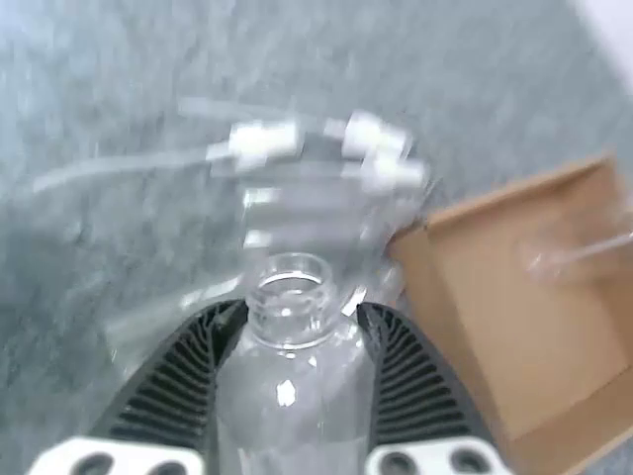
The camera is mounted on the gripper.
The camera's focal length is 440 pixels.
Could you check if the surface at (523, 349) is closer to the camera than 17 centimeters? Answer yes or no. no
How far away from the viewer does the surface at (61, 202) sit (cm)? 27.2 centimeters
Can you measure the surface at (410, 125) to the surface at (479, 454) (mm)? 347 millimeters
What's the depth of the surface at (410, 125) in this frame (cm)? 39.2 centimeters
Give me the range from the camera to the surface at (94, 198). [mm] 278 millimeters
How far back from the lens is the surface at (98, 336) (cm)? 26.2 centimeters
